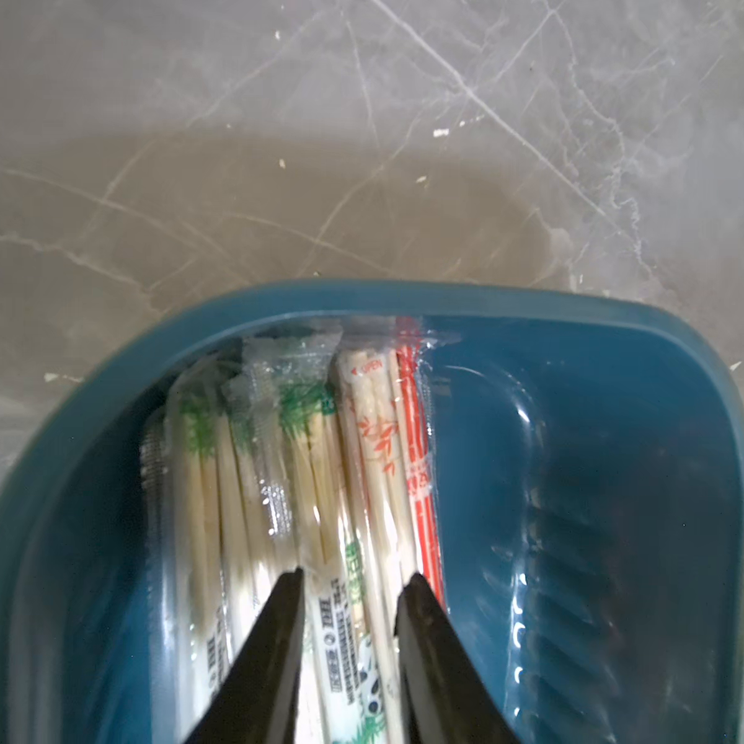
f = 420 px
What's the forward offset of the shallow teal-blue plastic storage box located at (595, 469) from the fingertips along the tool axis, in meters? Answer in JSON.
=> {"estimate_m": 0.044}
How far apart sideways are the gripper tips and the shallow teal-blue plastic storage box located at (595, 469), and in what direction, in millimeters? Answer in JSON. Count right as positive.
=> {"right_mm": 83}
